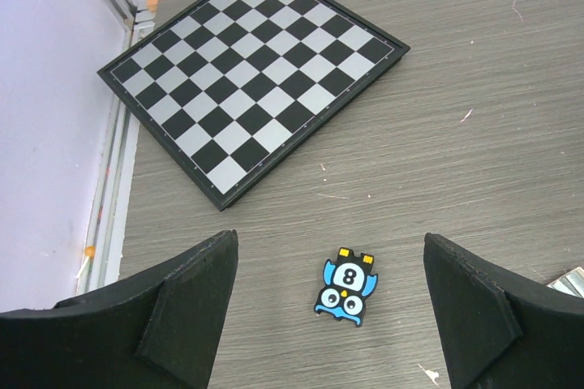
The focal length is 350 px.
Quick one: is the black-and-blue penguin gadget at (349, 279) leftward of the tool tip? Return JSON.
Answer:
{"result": false}
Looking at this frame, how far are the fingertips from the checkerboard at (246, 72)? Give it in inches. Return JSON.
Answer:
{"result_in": 15.0}
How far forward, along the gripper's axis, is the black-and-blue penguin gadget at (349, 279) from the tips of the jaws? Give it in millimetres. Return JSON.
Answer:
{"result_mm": 76}
